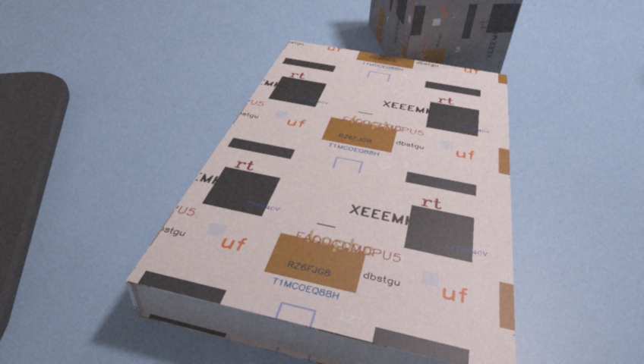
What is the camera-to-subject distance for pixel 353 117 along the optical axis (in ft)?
0.947

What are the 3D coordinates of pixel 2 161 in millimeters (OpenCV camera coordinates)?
(-167, -11, 269)

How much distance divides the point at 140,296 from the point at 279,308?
2.35 inches

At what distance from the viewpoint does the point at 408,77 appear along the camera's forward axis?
12.79 inches

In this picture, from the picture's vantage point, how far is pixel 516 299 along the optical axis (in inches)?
9.04

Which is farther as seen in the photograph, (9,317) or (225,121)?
(225,121)

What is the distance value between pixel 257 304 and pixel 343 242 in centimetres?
4.7

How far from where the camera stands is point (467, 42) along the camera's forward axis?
1.137 ft

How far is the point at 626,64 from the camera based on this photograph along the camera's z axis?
403mm

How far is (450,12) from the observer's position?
0.330 metres

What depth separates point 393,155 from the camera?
0.265m

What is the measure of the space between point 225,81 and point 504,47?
0.638ft

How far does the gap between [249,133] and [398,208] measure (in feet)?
0.300

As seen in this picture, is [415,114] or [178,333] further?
[415,114]

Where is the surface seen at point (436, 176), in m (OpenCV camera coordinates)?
(0.056, -0.003, 0.254)

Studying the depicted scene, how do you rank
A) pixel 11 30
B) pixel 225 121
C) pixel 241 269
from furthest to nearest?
pixel 11 30
pixel 225 121
pixel 241 269

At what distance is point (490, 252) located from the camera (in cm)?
21.8

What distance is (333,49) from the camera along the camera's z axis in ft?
1.143

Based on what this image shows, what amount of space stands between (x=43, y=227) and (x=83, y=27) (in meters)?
0.223

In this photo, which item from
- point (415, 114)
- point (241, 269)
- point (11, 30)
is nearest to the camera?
point (241, 269)

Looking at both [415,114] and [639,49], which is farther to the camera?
[639,49]

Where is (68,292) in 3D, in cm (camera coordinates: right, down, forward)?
(-10.9, 4.8, 22.2)
